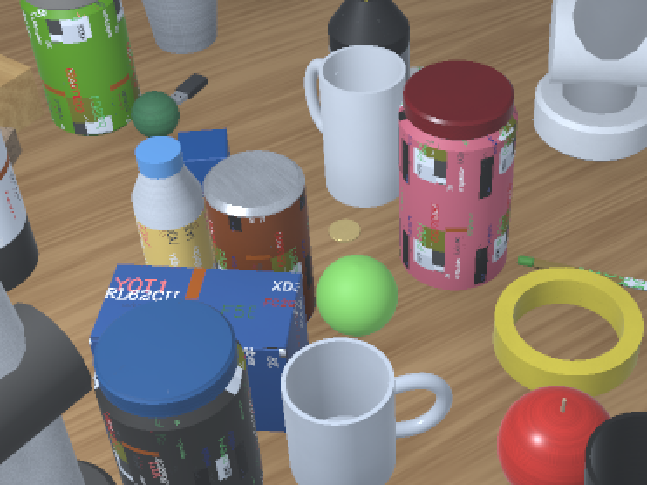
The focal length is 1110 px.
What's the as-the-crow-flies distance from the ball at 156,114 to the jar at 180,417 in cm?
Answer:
40.2
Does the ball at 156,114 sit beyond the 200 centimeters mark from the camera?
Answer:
No.
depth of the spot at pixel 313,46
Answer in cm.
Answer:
105.9
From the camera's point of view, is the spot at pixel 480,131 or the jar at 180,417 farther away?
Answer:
spot at pixel 480,131
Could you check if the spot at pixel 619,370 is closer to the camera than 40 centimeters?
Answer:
No.
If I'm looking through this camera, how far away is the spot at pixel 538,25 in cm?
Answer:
106.8
